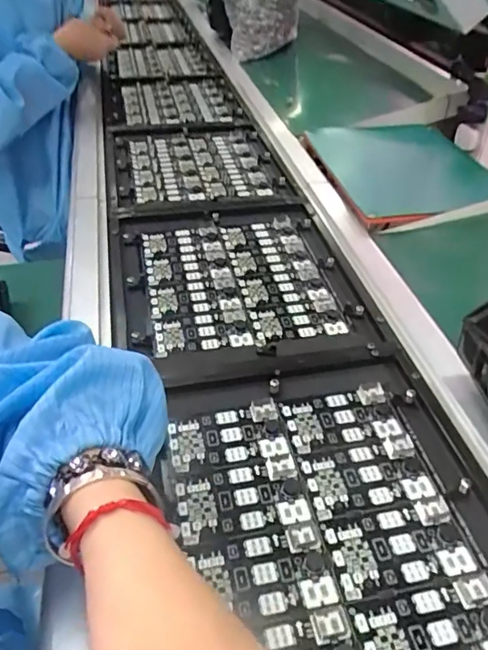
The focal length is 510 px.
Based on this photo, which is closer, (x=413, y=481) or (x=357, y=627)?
(x=357, y=627)

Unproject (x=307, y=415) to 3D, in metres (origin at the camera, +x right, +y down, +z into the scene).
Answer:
(0.055, 0.079, 0.442)

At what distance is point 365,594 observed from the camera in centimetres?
33.3

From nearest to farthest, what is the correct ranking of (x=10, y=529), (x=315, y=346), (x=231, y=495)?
(x=10, y=529) < (x=231, y=495) < (x=315, y=346)

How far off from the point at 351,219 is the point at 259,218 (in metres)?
0.126

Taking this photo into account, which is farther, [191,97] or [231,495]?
[191,97]

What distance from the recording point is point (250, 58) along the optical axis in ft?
4.249

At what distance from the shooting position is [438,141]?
0.906 metres

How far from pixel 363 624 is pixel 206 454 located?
0.162 metres

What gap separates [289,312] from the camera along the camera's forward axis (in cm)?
54.9

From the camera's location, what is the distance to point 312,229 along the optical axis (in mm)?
679

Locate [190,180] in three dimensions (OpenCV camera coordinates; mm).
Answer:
(-82, -221, 777)

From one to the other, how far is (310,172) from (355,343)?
15.63 inches

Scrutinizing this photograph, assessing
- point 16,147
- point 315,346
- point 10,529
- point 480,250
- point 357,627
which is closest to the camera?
point 10,529

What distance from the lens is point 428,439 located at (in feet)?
1.410

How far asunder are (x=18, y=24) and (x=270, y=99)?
49.9cm

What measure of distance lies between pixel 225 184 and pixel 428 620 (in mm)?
621

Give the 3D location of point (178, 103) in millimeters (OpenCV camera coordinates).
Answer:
(-134, -453, 1038)

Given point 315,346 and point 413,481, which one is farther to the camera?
point 315,346

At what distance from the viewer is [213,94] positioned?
3.616 feet

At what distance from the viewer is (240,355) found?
1.631ft

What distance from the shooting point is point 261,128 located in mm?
947

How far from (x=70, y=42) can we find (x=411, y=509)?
103.3 centimetres
